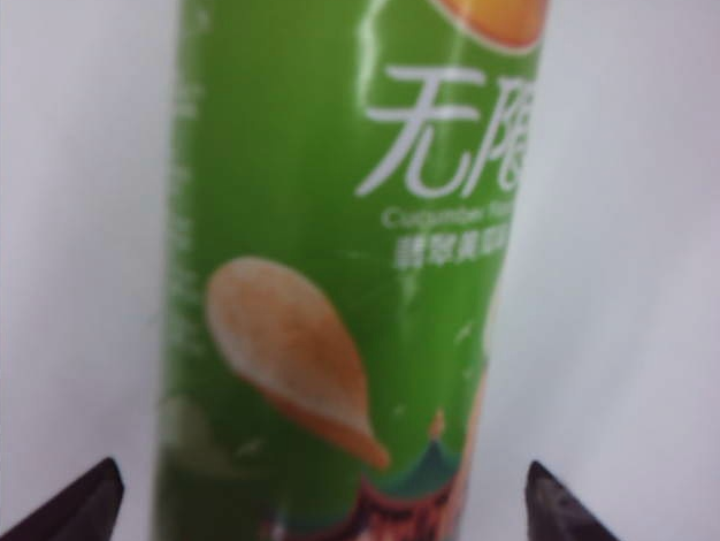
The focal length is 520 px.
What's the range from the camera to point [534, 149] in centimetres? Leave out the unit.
13.5
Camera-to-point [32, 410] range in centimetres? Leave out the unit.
14.1
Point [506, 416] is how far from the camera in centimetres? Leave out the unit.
14.7
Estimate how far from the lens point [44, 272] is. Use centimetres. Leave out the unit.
13.5
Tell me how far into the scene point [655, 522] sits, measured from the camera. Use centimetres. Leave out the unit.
15.6
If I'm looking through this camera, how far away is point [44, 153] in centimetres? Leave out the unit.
13.1
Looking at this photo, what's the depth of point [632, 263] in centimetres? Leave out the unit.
14.1
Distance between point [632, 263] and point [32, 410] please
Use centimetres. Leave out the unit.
16.6
